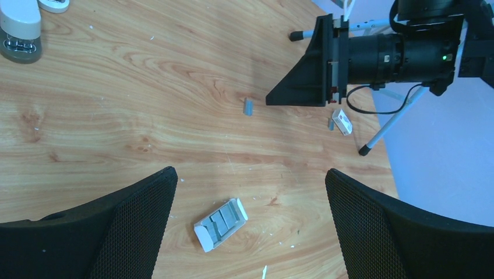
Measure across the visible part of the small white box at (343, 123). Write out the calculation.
Physical size: about 6.3 cm
Endpoints: (334, 110), (350, 134)
Size in pixels = sqrt((350 - 334)^2 + (134 - 110)^2) = 29 px
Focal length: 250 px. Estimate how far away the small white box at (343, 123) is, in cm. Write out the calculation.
Depth = focal length * physical size / size in pixels = 250 * 6.3 / 29 = 54.3 cm
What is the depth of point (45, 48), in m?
0.223
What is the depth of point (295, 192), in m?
0.400
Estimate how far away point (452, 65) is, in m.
0.257
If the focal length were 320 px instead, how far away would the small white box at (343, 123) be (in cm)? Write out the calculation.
Depth = focal length * physical size / size in pixels = 320 * 6.3 / 29 = 69.5 cm
